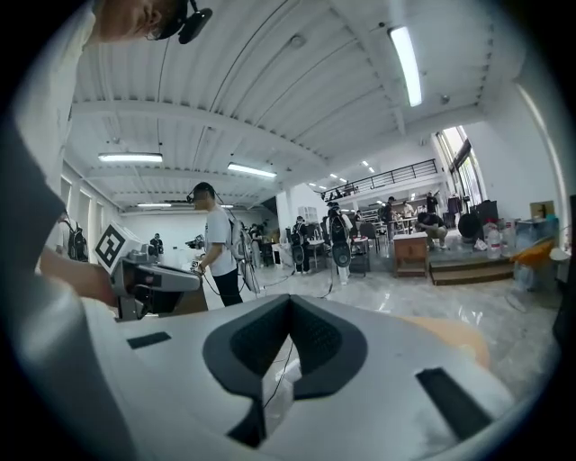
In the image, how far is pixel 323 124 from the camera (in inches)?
81.25

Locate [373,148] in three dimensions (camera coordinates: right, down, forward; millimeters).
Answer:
(1905, -1705, 2505)

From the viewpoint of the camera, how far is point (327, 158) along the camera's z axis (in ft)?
10.867

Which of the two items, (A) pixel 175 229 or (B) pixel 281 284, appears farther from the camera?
(A) pixel 175 229

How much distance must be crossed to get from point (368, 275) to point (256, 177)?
401.2cm

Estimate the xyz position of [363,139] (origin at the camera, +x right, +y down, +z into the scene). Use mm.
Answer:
(1668, -1889, 2488)

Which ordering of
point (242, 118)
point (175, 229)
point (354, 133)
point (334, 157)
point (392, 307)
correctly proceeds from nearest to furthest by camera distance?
point (392, 307) → point (242, 118) → point (354, 133) → point (334, 157) → point (175, 229)

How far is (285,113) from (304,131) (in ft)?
1.968

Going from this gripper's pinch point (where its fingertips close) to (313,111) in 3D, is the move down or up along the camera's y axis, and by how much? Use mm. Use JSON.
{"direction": "up", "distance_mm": 1827}

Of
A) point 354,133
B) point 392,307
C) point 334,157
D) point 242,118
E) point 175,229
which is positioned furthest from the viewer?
point 175,229

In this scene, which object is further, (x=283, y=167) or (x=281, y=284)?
(x=283, y=167)

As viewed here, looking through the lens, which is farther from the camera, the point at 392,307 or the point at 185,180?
the point at 185,180

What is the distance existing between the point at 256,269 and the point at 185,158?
3775mm

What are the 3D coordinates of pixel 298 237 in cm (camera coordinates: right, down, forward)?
(27.1, 33.2, 346.8)

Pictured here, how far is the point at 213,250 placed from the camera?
114.2cm

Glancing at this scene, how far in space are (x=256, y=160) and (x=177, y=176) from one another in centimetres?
199.4

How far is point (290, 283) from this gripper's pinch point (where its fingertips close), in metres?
3.079

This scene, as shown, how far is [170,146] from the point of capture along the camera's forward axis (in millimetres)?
1847

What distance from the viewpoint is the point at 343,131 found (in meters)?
2.262

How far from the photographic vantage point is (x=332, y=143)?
267.1cm

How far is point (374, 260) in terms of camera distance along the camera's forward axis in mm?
2764

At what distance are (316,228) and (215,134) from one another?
3.465 meters

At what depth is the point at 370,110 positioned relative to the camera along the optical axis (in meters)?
1.652

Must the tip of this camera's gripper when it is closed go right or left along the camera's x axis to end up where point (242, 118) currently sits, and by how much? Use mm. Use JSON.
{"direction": "left", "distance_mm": 694}

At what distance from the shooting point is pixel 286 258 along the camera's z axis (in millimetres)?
4320

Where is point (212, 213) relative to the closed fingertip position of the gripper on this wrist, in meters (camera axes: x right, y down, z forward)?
(-0.723, -0.155, 1.114)

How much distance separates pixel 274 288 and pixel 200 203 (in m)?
2.225
